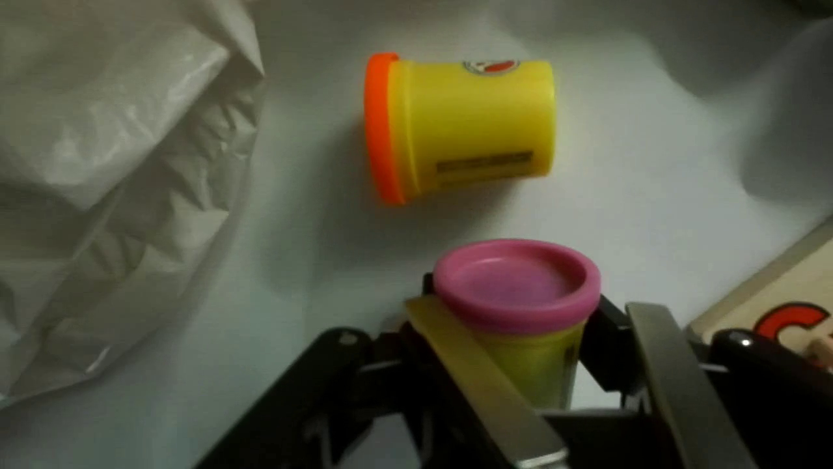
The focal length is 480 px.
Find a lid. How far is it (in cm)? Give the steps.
Position in the image: (517, 282)
Endpoints: (434, 283), (600, 289)
Apparent size = √((600 - 434)² + (289 - 283)²) = 166 px
Physical size ≈ 4.6 cm
Distance = focal length · physical size / apparent size = 480 · 4.6 / 166 = 13.3 cm
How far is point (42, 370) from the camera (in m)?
0.253
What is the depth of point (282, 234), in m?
0.214
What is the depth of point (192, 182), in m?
0.202
